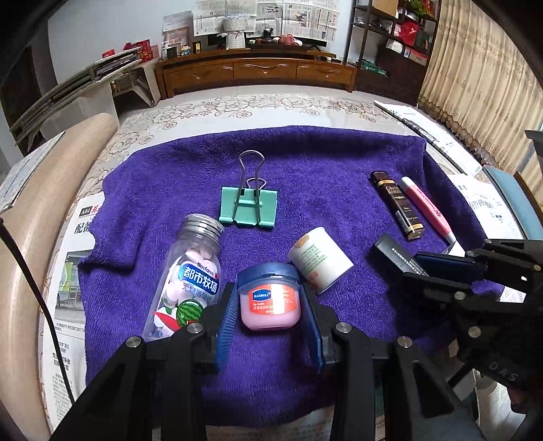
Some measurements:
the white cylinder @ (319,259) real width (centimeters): 3
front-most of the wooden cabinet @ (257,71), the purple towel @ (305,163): purple towel
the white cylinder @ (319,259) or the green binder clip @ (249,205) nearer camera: white cylinder
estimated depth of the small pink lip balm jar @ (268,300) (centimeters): 11
